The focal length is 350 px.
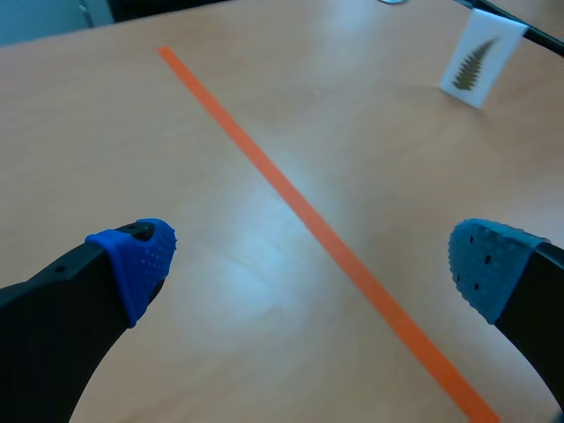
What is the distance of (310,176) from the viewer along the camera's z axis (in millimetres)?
362

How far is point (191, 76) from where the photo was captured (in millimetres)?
439

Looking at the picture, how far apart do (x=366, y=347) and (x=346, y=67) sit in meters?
0.367

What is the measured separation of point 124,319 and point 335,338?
0.209m

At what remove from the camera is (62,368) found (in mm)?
71

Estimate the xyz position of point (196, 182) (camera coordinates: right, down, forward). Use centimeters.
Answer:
(-8.9, -3.5, 34.6)

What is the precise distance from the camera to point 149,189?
1.104 feet

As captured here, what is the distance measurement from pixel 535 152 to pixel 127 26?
56.8 cm

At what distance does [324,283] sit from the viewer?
0.297 metres

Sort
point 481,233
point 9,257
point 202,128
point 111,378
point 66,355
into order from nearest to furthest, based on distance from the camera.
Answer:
point 66,355
point 481,233
point 111,378
point 9,257
point 202,128

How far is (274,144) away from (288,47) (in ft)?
0.624

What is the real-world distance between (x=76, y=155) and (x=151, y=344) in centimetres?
21.8

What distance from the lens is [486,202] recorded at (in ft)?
1.183

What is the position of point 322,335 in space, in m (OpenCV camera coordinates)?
(0.030, 0.092, 0.273)

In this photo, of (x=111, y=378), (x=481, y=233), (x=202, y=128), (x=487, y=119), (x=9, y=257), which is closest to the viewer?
(x=481, y=233)

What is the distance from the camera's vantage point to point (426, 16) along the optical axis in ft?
1.851

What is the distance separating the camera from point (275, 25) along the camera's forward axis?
515mm

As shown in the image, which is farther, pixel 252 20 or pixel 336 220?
pixel 252 20

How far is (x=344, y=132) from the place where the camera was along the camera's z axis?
40.2cm

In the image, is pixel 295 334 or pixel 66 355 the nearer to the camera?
pixel 66 355

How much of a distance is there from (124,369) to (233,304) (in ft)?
0.297

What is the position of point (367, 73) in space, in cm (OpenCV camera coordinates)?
(11.1, -19.5, 46.5)

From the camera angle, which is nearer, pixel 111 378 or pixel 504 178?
pixel 111 378
